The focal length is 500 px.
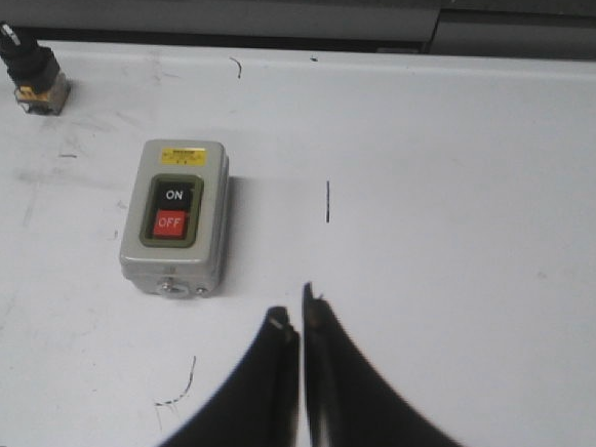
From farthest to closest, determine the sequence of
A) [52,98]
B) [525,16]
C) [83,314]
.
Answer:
[525,16] > [52,98] > [83,314]

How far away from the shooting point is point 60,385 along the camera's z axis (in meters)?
0.311

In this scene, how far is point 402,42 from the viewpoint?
46.9cm

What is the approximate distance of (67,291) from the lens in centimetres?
34.1

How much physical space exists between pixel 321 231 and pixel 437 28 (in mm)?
226

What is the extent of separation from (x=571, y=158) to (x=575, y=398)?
0.631 feet

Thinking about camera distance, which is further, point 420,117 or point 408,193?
point 420,117

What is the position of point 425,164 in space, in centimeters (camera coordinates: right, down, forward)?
(10.2, -4.7, 40.5)

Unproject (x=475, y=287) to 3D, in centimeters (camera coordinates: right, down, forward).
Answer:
(12.2, 4.4, 35.3)

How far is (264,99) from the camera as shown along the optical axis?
1.423ft

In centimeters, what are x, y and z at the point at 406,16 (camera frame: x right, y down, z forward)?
(9.6, -18.2, 44.2)

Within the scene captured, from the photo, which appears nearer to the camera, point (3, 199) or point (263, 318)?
point (263, 318)

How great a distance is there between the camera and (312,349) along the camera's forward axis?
0.092 m

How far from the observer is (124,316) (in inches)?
13.12

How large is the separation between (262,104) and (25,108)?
7.64 inches

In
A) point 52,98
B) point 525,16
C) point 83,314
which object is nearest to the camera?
point 83,314

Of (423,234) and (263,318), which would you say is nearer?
(263,318)

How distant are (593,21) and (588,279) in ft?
0.771

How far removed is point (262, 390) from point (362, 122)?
1.209ft

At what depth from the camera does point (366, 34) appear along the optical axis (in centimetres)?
46.2

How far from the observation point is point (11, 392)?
30.8 centimetres

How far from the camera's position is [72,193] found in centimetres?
37.9

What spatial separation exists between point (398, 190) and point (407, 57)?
148 mm
